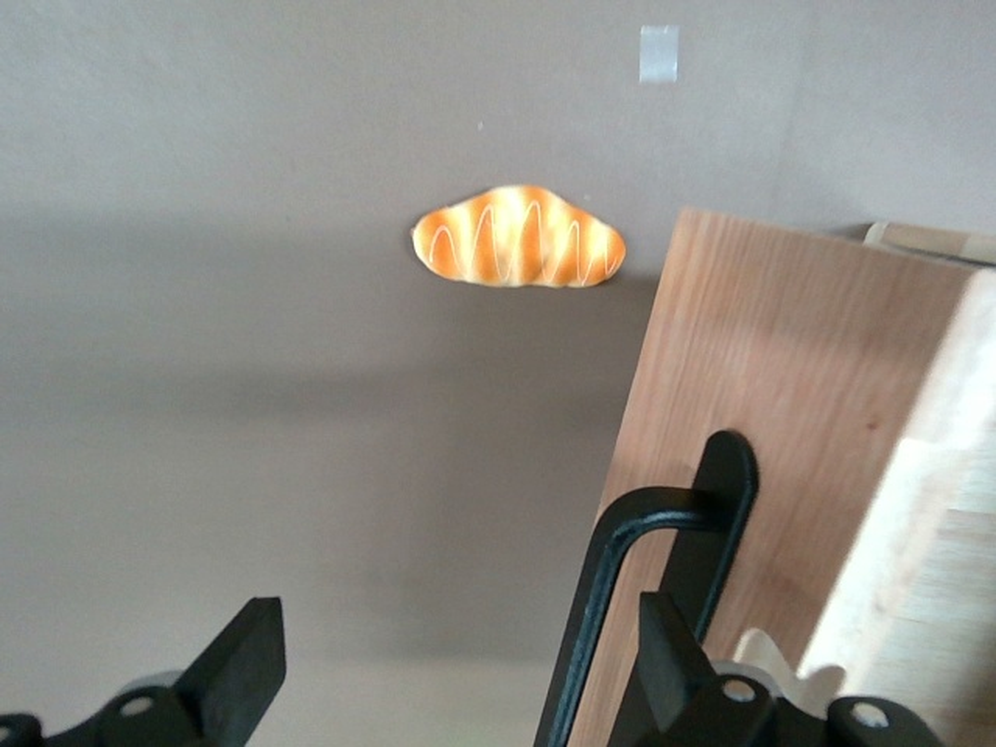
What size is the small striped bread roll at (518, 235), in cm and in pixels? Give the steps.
Real span ≈ 13.1 cm
Opposite edges: (413, 233), (621, 238)
Span in the image = √((621 − 413)² + (238 − 233)²) = 208 px
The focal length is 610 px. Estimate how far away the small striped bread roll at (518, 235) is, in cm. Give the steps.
Distance = focal length × real span / span in the image = 610 × 13.1 / 208 = 38.4 cm
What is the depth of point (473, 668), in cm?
51.5
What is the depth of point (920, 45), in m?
0.381
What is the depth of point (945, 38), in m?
0.380
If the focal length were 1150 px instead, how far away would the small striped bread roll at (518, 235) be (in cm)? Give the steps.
Distance = focal length × real span / span in the image = 1150 × 13.1 / 208 = 72.4 cm
